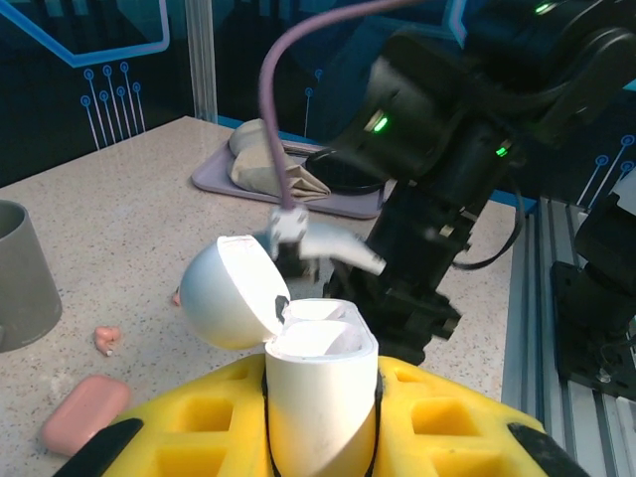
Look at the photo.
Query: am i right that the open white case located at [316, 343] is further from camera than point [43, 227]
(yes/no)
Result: No.
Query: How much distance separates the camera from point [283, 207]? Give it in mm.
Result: The distance between the camera and point [283, 207] comes out to 212 mm.
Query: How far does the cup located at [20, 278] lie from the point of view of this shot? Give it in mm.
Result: Looking through the camera, the cup located at [20, 278] is about 321 mm away.
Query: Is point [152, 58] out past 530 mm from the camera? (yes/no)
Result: Yes.
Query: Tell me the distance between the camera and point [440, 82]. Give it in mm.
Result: Relative to the camera, point [440, 82] sits at a depth of 190 mm.
